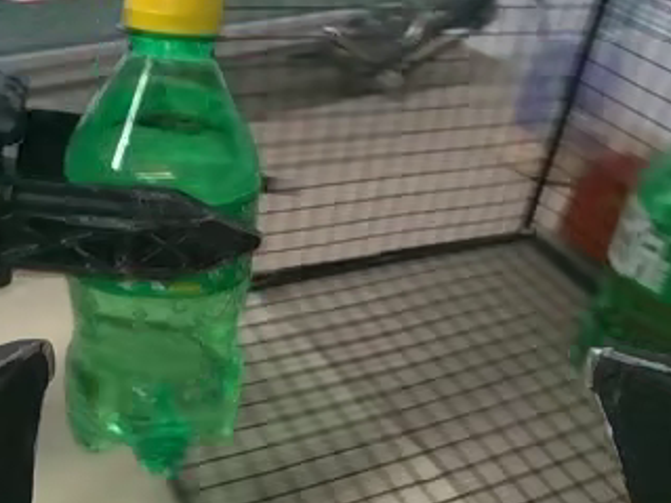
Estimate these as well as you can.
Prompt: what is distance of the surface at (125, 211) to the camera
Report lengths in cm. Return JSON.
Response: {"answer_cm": 22.9}

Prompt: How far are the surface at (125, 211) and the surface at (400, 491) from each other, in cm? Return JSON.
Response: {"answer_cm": 17.0}

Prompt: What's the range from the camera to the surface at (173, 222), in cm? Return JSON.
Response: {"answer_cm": 23.2}

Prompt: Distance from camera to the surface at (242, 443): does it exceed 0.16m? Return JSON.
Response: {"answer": true}

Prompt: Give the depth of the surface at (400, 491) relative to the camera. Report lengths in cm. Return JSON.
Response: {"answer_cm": 33.1}

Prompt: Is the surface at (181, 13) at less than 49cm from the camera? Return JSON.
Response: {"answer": true}

